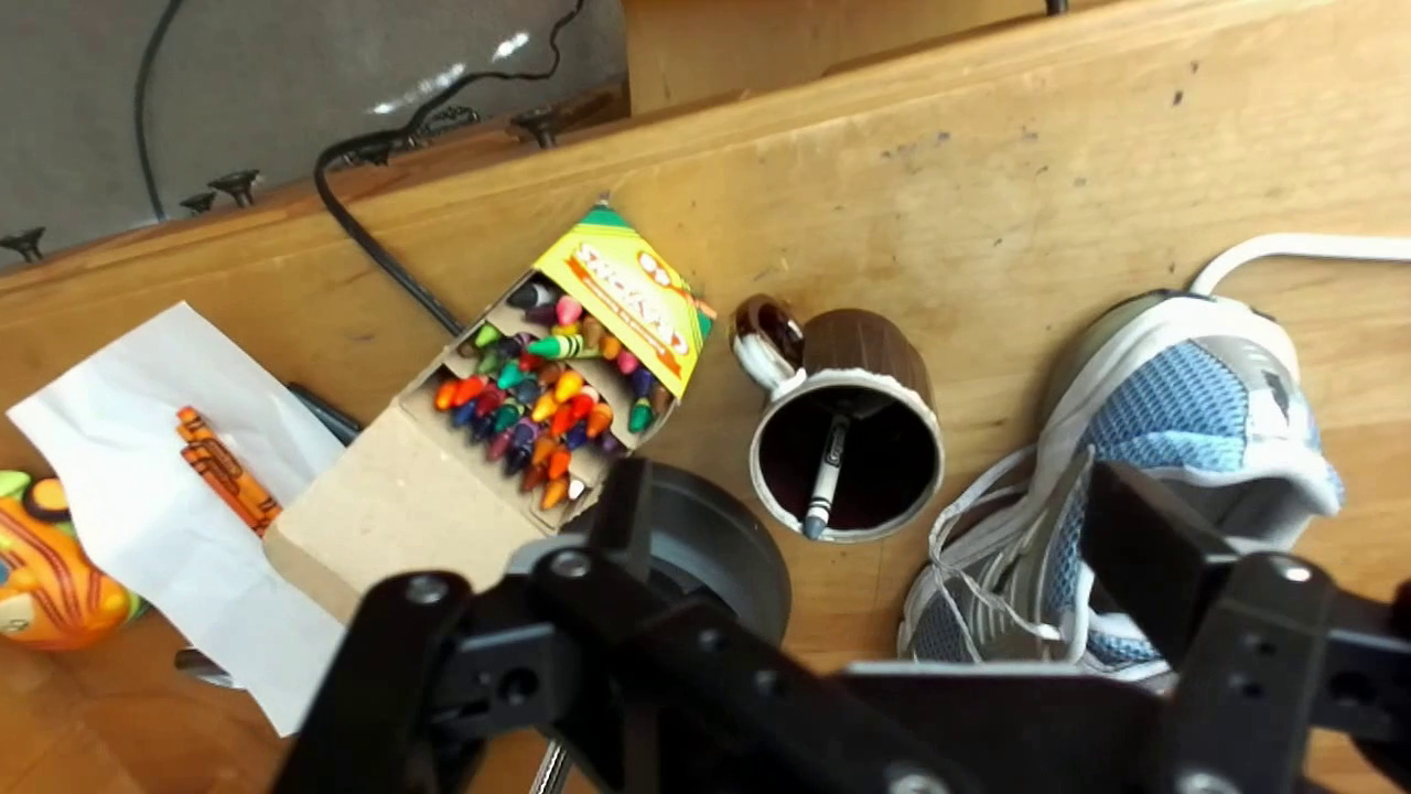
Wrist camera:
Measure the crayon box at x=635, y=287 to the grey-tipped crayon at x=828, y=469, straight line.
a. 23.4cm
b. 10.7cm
b. 10.7cm
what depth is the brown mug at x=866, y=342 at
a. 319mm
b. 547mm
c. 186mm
a. 319mm
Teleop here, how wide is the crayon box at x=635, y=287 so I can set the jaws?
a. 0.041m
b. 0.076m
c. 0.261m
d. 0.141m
b. 0.076m
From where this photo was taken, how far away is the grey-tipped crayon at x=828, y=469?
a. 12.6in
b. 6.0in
a. 12.6in
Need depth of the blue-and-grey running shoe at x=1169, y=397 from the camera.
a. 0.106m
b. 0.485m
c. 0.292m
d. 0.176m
c. 0.292m
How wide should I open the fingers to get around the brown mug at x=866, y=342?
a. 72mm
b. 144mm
a. 72mm
